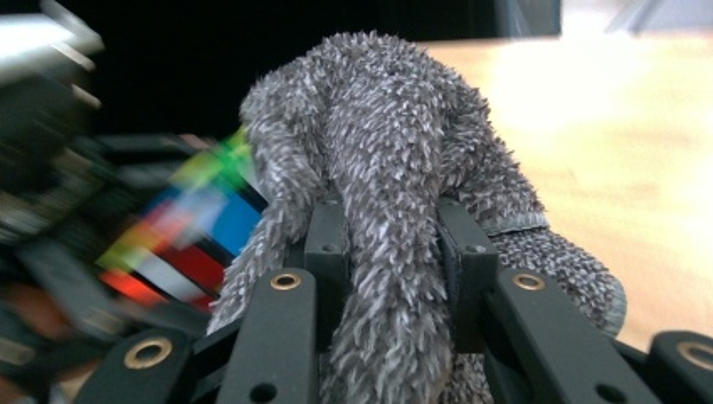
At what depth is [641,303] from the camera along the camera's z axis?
0.186 meters

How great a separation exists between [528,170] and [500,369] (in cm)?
25.5

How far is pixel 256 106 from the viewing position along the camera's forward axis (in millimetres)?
114

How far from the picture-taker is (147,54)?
84.9 centimetres

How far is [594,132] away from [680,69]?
113 millimetres

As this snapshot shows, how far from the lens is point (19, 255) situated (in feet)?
0.402

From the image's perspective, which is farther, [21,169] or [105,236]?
[105,236]

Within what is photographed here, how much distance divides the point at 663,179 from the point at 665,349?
244 mm

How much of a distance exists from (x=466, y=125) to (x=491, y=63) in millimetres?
395

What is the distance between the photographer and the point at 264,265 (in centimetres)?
8.5

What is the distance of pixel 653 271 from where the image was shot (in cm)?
19.7

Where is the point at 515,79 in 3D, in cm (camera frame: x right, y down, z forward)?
(17.9, -13.7, 40.6)

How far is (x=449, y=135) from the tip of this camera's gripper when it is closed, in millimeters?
36

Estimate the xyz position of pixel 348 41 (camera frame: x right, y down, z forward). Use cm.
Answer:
(-0.2, -5.5, 12.4)

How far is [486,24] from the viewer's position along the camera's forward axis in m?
1.395

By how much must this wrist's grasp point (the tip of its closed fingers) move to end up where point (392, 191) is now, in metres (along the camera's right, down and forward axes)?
(0.000, -0.011, -0.027)

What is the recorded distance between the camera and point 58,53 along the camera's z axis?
0.118 m

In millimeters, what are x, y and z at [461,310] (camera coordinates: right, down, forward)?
(22, 22, 76)

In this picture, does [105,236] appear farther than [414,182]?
Yes

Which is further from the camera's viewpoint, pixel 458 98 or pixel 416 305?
pixel 458 98

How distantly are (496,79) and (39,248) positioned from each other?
1.416 ft

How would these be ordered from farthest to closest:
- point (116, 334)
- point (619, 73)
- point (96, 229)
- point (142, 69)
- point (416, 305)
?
point (142, 69), point (619, 73), point (96, 229), point (116, 334), point (416, 305)

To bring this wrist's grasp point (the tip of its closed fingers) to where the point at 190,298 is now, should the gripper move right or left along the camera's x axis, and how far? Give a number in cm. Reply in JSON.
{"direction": "left", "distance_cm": 6.2}

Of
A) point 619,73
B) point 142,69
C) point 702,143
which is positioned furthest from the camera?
point 142,69

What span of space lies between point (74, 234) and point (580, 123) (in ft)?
1.164

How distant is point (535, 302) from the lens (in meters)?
0.065

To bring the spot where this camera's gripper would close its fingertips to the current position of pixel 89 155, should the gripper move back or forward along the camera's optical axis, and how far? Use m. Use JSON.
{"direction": "forward", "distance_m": 0.035}
